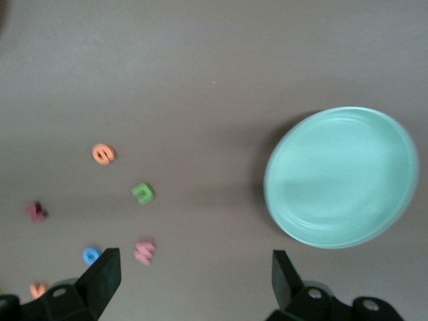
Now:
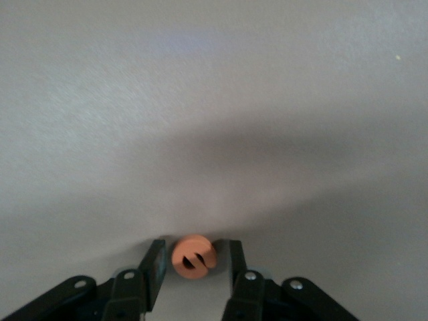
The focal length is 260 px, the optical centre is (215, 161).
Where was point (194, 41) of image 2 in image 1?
[120, 56]
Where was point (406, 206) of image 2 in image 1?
[210, 152]
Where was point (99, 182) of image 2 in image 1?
[69, 113]
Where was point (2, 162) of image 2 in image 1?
[25, 94]
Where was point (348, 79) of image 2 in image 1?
[189, 88]
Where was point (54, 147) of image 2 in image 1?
[50, 92]
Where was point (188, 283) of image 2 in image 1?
[105, 168]
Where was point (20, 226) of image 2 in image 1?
[30, 125]
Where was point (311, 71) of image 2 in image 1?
[172, 81]
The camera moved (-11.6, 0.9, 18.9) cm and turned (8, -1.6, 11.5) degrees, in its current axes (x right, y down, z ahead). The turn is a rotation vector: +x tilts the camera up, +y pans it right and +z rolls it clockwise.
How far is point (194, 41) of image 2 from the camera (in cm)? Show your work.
In image 1: (120, 56)
Lens distortion: small
Corrected for the turn = (120, 56) rotated by (-8, 1.6, -11.5) degrees = (117, 116)
Shift in x = 117 − 194 = -77 px
Pixels from centre = 117 − 215 = -98 px
Depth = (focal length × move right − pixels from centre × move ahead) / shift = (260 × (-11.6) − (-98) × 18.9) / (-77) = (-3016 − (-1852.2)) / (-77) = -1163.8 / (-77) = 15.1 cm
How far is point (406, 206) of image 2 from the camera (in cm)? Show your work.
In image 1: (210, 152)
Lens distortion: small
Corrected for the turn = (210, 152) rotated by (-8, 1.6, -11.5) degrees = (219, 189)
Shift in x = 219 − 406 = -187 px
Pixels from centre = 219 − 215 = 4 px
Depth = (focal length × move right − pixels from centre × move ahead) / shift = (260 × (-11.6) − 4 × 18.9) / (-187) = (-3016 − 75.6) / (-187) = -3091.6 / (-187) = 16.5 cm
